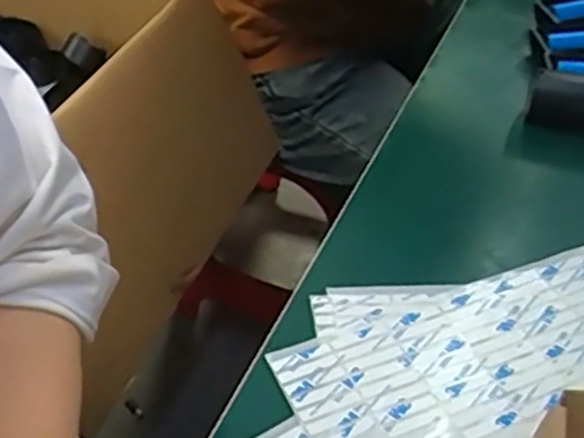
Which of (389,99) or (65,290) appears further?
(389,99)

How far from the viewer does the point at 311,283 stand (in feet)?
1.42

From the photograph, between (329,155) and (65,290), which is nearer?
(65,290)

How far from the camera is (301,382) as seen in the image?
1.261 ft

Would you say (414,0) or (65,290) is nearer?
(65,290)

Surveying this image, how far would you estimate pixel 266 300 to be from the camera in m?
1.25

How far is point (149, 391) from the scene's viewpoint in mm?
1364

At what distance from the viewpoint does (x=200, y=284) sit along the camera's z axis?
1305mm

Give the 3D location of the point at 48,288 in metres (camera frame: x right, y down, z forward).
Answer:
(-0.113, 0.032, 0.344)

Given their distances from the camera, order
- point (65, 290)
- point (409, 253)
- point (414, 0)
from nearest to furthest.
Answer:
1. point (65, 290)
2. point (409, 253)
3. point (414, 0)

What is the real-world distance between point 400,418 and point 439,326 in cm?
6.5

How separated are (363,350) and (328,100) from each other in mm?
517

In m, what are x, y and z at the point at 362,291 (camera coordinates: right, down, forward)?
(0.039, 0.041, 0.430)

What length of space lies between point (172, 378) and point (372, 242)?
3.161 feet

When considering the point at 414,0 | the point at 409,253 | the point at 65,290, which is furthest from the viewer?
the point at 414,0

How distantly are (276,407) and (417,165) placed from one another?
0.742ft

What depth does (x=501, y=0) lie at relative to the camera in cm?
69.2

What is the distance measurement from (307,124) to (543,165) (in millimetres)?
388

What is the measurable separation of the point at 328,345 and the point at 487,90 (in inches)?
11.78

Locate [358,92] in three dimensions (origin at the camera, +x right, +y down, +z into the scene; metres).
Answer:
(0.075, -0.144, 0.879)

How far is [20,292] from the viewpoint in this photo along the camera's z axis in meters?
0.34

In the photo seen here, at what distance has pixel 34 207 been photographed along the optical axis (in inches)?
13.52

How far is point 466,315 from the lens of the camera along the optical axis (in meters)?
0.42
